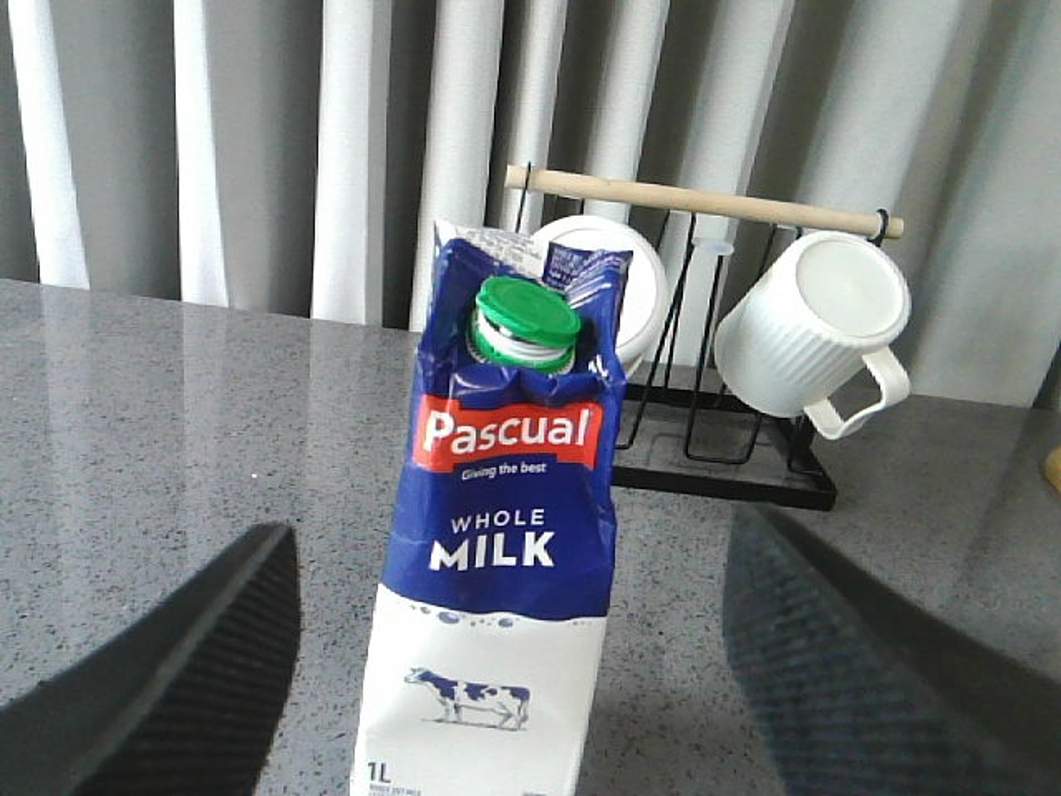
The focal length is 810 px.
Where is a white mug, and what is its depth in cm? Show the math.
Pixel: (823, 314)
Edge pixels: (766, 412), (895, 267)
Size in pixels = √((895 − 766)² + (412 − 267)²) = 194 px
Actual size ≈ 11.2 cm
Distance from the camera = focal length × actual size / size in pixels = 810 × 11.2 / 194 = 46.8 cm
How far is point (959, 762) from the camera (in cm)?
6.2
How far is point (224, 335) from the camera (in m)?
0.63
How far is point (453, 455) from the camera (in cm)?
21.2
